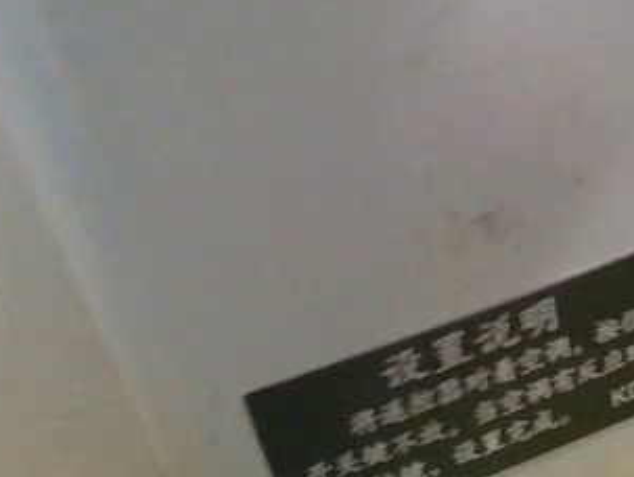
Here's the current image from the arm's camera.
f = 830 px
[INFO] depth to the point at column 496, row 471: 0.074 m.
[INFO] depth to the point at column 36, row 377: 0.084 m.
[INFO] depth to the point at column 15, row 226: 0.079 m.
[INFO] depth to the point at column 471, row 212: 0.064 m.
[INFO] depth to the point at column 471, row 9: 0.058 m.
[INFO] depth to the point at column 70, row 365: 0.084 m.
